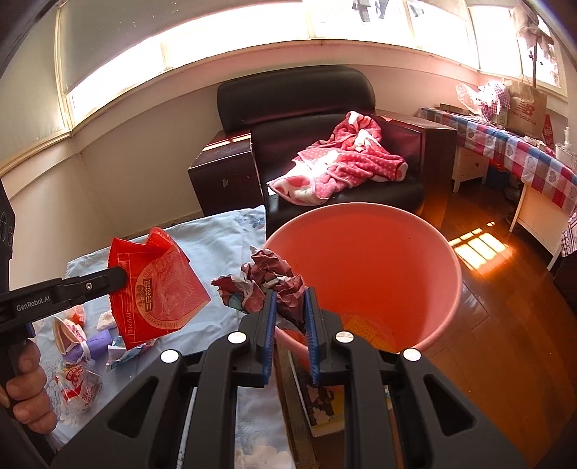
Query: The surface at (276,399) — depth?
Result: Approximately 6.3 in.
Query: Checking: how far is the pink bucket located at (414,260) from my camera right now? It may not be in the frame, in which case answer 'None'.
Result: Approximately 10.5 in.
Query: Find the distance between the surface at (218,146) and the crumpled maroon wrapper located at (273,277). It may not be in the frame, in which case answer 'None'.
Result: Approximately 27.5 in.
